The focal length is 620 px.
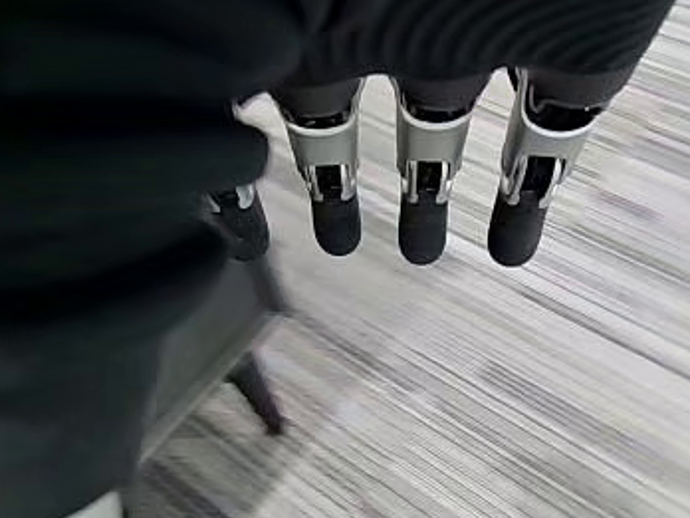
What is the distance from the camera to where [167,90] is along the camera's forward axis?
5.9 centimetres

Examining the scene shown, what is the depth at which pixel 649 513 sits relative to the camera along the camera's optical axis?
1.876 feet

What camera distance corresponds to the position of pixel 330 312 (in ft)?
2.491

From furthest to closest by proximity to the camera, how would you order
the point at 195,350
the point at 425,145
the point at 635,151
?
the point at 635,151 > the point at 195,350 > the point at 425,145

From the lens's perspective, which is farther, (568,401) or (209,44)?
(568,401)

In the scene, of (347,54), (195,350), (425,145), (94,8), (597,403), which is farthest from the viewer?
(597,403)

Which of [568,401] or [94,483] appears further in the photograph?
[568,401]

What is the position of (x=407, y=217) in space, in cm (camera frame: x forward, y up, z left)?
(20.0, 1.3, -1.9)

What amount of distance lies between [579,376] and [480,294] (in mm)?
151

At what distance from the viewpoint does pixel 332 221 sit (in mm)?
190

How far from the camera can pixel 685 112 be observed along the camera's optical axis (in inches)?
34.88

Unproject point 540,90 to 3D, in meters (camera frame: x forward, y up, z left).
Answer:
(0.110, 0.028, -0.033)

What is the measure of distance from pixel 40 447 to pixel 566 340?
0.702 metres

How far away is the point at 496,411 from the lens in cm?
65.6

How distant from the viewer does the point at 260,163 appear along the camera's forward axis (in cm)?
7.3

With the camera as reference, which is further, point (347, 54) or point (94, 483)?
point (347, 54)

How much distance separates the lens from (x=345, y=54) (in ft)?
0.291

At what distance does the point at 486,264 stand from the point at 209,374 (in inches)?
16.83

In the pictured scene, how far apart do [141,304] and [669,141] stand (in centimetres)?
93.0

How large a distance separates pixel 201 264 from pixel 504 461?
2.021 ft

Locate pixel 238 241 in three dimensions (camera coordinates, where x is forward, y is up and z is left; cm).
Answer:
(17.4, 0.4, 2.9)

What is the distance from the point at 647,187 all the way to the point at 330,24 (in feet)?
2.758

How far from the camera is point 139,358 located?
6.6 centimetres
